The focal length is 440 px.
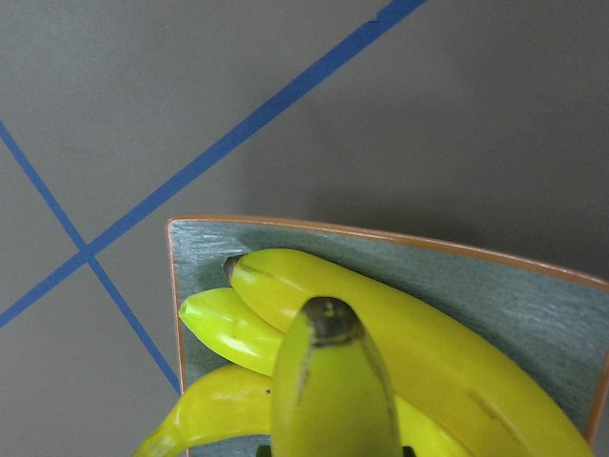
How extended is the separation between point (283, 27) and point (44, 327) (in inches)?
13.25

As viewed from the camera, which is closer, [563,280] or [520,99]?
[563,280]

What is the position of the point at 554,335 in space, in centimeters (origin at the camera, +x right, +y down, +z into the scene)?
(10.5, 4.4, 18.6)

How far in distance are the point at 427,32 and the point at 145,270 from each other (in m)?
0.250

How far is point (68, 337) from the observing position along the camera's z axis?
38.9cm

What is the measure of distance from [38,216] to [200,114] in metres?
0.179

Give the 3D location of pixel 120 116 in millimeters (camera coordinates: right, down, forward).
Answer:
(-124, -76, 296)

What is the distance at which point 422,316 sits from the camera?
0.200 metres

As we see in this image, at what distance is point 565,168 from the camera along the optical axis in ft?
0.708

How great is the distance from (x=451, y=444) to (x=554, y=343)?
0.210 feet

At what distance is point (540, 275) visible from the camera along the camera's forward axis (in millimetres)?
175

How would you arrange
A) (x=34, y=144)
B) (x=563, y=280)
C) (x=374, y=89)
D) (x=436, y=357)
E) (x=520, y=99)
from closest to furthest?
(x=563, y=280) < (x=436, y=357) < (x=520, y=99) < (x=374, y=89) < (x=34, y=144)

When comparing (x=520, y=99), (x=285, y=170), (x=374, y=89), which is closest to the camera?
(x=520, y=99)

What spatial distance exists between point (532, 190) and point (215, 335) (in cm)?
17.8

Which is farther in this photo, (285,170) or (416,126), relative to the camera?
(285,170)

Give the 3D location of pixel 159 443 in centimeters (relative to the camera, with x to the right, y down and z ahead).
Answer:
(-7.8, 11.4, 23.6)

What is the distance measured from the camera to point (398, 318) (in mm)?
199

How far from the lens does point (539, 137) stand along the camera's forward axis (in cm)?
21.6

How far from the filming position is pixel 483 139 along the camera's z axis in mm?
225

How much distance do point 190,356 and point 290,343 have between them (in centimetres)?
12.4

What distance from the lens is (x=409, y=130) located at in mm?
236

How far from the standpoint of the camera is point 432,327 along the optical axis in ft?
0.650
